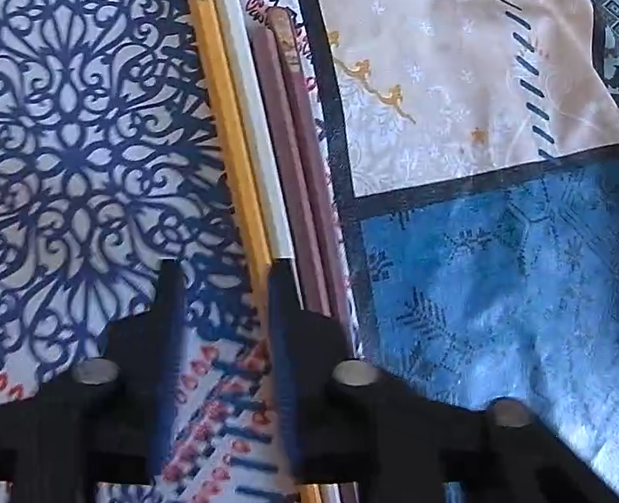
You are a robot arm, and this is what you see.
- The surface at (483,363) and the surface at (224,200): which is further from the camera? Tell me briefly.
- The surface at (483,363), by depth.
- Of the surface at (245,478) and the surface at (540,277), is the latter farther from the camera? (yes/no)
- yes
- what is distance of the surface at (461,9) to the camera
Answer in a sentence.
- The depth is 7.3 inches.
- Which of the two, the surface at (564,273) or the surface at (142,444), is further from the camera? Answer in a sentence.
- The farther one is the surface at (564,273).
